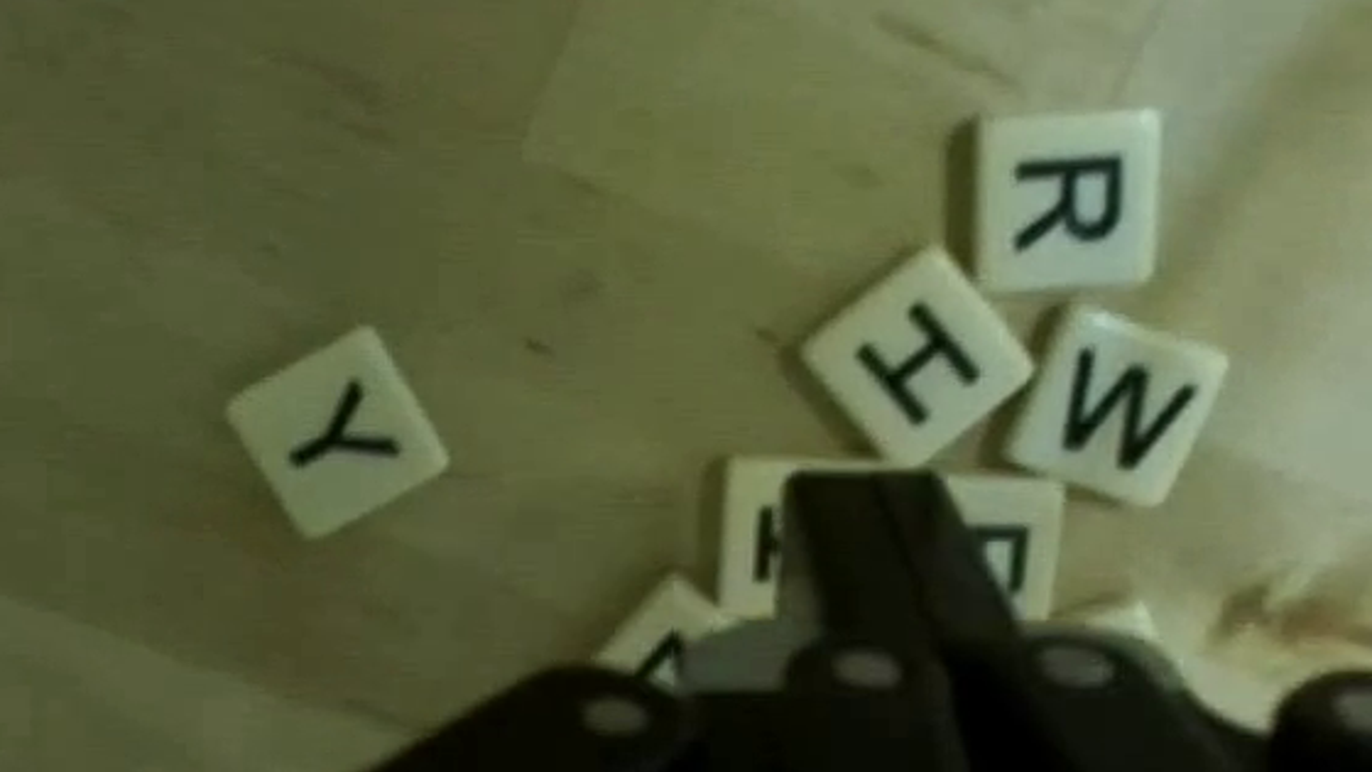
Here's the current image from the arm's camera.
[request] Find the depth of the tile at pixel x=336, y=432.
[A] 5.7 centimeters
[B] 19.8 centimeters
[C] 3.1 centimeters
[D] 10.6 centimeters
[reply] [B]
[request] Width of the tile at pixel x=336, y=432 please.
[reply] 1.9 centimeters.
